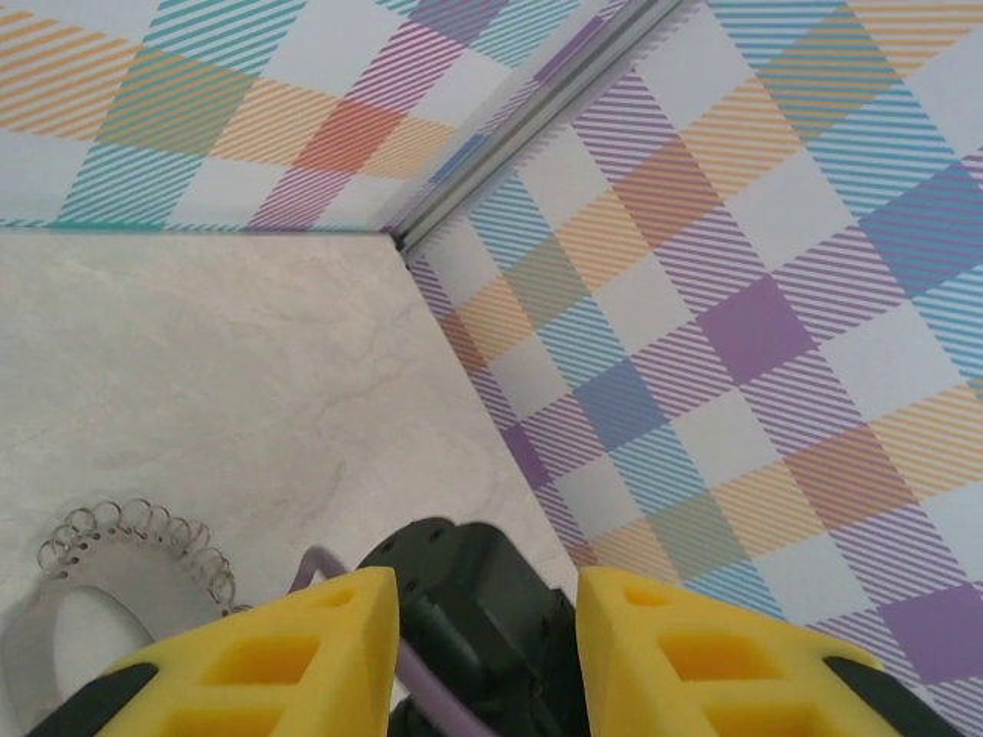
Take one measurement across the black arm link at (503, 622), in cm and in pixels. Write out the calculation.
Physical size ~ 5.3 cm
Opposite edges: (441, 678), (545, 587)
Size in the image = sqrt((545 - 441)**2 + (678 - 587)**2) = 138 px
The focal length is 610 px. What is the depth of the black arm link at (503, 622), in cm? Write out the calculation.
Distance = focal length * physical size / size in the image = 610 * 5.3 / 138 = 23.4 cm
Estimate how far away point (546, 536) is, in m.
0.70
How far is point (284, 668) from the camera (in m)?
0.07
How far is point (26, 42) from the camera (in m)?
0.34
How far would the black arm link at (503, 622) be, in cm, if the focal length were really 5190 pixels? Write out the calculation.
Distance = focal length * physical size / size in the image = 5190 * 5.3 / 138 = 199.3 cm
